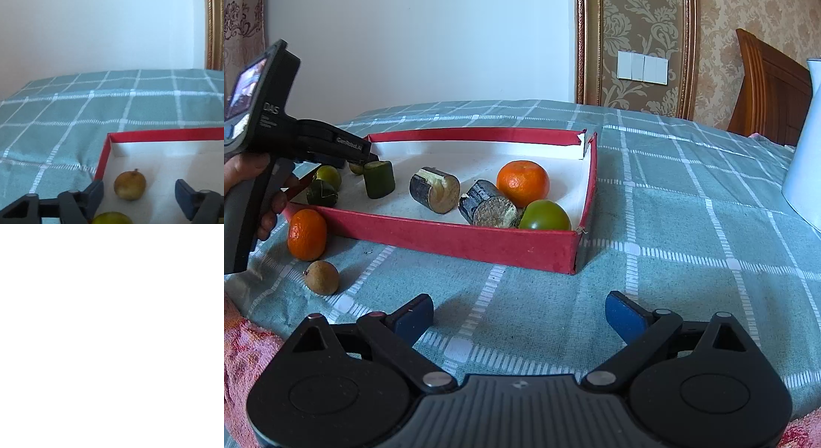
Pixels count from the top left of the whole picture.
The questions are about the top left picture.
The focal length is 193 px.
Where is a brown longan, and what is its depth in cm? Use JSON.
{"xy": [129, 185], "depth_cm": 17.0}
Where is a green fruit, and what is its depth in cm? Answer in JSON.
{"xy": [114, 223], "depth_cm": 12.8}
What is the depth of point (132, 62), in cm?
72.9
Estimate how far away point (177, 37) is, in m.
0.693
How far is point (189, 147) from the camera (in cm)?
22.2
